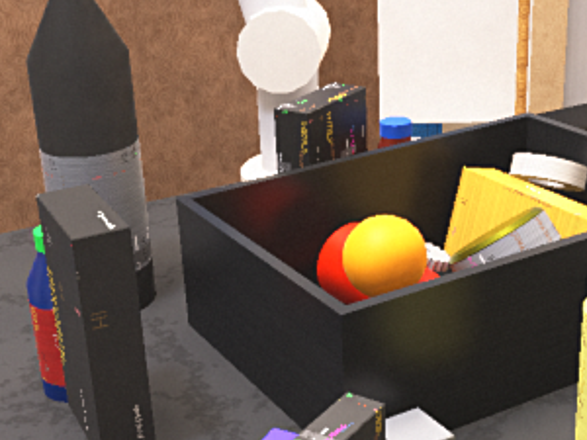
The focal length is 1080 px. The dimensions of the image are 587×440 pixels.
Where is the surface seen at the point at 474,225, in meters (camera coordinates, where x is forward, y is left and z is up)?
(0.981, -0.163, -0.006)

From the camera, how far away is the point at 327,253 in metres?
0.92

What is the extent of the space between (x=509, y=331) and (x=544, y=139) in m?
0.33

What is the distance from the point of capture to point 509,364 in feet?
2.58

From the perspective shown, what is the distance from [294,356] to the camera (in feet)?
2.52

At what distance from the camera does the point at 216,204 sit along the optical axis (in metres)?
0.91

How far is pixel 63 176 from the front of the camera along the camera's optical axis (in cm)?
91.7

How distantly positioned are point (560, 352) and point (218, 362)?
27.1 centimetres

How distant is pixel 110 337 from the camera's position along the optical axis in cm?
71.8

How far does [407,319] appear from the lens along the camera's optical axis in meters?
0.72

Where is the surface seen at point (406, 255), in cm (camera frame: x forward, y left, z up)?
(80.8, -8.4, -2.7)

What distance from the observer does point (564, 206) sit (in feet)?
2.97

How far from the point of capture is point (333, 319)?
703 millimetres

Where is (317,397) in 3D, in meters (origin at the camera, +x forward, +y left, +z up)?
(0.751, -0.017, -0.125)
